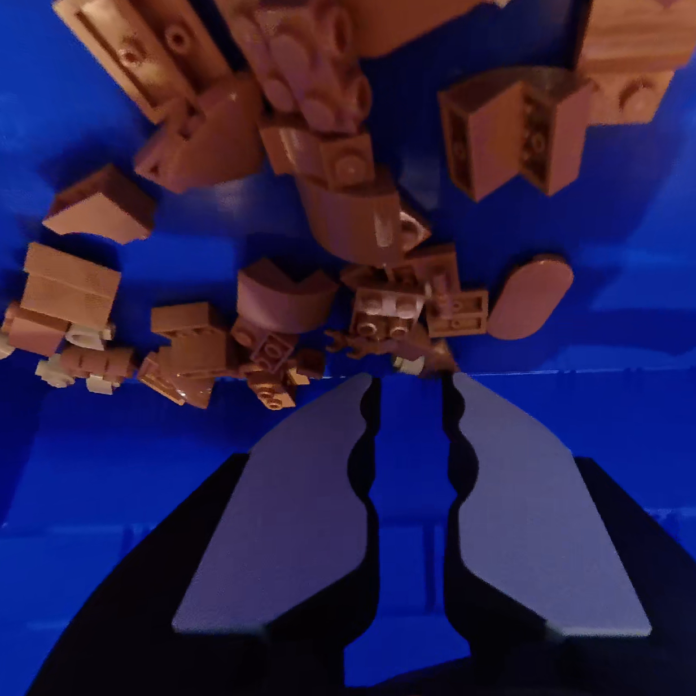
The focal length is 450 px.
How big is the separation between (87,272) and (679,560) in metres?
0.13

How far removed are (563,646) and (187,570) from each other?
0.186 ft

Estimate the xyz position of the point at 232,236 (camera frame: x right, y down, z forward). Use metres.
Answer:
(-0.023, -0.022, 0.108)

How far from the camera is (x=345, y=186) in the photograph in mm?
80

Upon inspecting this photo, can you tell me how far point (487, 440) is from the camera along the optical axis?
9.3 centimetres

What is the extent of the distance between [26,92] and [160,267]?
3.9 centimetres

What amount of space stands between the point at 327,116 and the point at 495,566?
0.231ft

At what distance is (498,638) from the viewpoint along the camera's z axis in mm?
61

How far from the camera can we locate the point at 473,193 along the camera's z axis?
81 mm

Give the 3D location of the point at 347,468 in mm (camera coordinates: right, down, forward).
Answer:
(1, 25, 89)

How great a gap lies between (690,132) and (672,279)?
4.2cm

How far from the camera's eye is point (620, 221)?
94 millimetres

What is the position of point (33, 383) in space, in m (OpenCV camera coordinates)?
(-0.098, 0.014, 0.163)

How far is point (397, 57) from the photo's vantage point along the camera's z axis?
7.4 cm

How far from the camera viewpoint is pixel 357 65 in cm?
6.9

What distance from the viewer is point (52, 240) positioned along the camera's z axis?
4.44 inches

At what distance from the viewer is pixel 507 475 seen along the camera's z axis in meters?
0.08
